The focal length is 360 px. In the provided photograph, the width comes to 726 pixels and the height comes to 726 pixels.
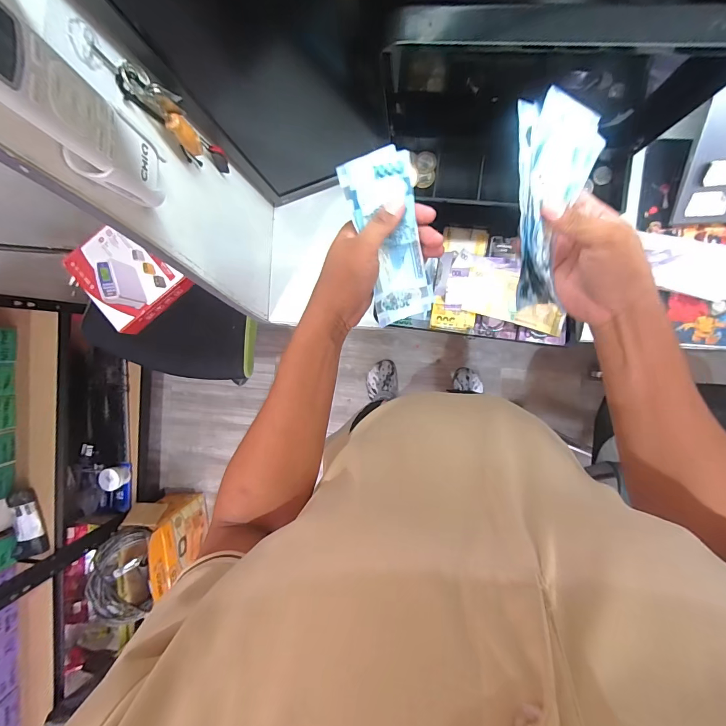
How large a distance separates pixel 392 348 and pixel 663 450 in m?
1.065

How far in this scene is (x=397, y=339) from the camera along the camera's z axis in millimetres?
1357

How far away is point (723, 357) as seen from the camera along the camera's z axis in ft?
3.841

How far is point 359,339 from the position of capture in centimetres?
134.6

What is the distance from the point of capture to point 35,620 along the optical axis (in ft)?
3.334

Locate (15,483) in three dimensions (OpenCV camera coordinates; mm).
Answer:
(-980, 340, 1017)

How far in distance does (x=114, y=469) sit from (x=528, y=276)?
58.30 inches

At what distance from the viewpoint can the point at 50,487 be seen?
102.3 cm

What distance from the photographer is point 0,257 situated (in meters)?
1.104

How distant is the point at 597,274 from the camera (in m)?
0.314

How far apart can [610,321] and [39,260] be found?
1.599 metres

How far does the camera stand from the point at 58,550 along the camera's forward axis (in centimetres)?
102.2

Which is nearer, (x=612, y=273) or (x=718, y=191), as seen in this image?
(x=612, y=273)

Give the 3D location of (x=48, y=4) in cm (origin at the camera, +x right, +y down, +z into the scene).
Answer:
(-20.1, -23.0, 23.1)

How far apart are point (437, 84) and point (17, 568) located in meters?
1.483

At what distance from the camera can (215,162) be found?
0.427m

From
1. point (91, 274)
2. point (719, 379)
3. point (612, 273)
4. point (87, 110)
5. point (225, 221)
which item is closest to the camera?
point (87, 110)

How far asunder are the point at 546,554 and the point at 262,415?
272mm

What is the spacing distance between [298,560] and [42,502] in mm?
1212

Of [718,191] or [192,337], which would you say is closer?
[718,191]

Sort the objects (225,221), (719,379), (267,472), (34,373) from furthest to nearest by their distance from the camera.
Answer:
(719,379) → (34,373) → (225,221) → (267,472)

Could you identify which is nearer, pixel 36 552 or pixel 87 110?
pixel 87 110

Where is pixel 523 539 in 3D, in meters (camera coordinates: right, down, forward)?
(0.080, 0.088, 0.180)
